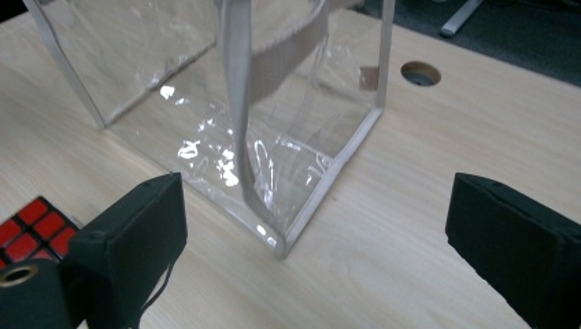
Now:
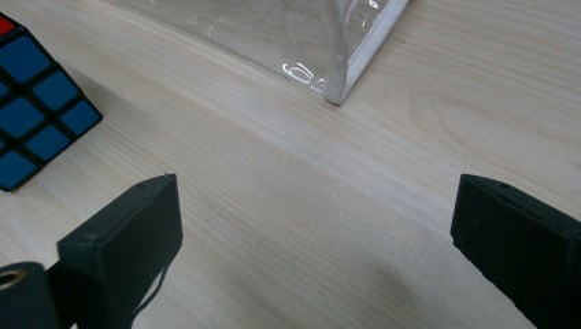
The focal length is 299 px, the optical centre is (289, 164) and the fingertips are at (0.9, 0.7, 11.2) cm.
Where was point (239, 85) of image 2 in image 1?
[218, 237]
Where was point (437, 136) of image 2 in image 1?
[345, 285]
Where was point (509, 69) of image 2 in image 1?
[402, 227]
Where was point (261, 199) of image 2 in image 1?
out of view
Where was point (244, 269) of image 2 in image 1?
out of view
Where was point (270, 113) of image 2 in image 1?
[238, 263]
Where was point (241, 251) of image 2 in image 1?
out of view
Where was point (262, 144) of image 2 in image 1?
[230, 289]
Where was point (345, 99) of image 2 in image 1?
[288, 253]
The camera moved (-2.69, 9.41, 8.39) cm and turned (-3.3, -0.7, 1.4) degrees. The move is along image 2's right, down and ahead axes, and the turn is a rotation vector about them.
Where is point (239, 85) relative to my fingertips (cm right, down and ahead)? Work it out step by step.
Match in image 1: (218, 237)
Lens distortion: small
Without the rotation = (218, 237) rotated by (3.3, 0.7, -1.4) degrees = (224, 220)
Shift in y = 220 - 85 = 135 px
Pixels from centre = 220 - 164 = 56 px
Depth = (focal length × move down - pixels from centre × move ahead) / shift = (299 × 9.41 - 56 × 8.39) / 135 = (2813.59 - 469.84) / 135 = 2343.75 / 135 = 17.4 cm
Right of the camera = (x - centre x) × depth / focal length = (239 - 289) × 17.4 / 299 = -2.9 cm
Down from the camera = (y - centre y) × depth / focal length = (85 - 164) × 17.4 / 299 = -4.6 cm
Offset = (right, down, depth) - fingertips = (-2.9, -4.6, 17.4) - (0.9, 0.7, 11.2) = (-3.8, -5.3, 6.2) cm
If I closed now, would that point be between the fingertips? no
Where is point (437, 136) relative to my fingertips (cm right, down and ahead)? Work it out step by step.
Match in image 1: (345, 285)
Lens distortion: small
Without the rotation = (345, 285) rotated by (3.3, 0.7, -1.4) degrees = (350, 264)
Shift in y = 264 - 136 = 128 px
Pixels from centre = 264 - 164 = 100 px
Depth = (focal length × move down - pixels from centre × move ahead) / shift = (299 × 9.41 - 100 × 8.39) / 128 = (2813.59 - 839) / 128 = 1974.59 / 128 = 15.4 cm
Right of the camera = (x - centre x) × depth / focal length = (437 - 289) × 15.4 / 299 = 7.6 cm
Down from the camera = (y - centre y) × depth / focal length = (136 - 164) × 15.4 / 299 = -1.4 cm
Offset = (right, down, depth) - fingertips = (7.6, -1.4, 15.4) - (0.9, 0.7, 11.2) = (6.7, -2.1, 4.2) cm
If I closed now, would that point be between the fingertips? no
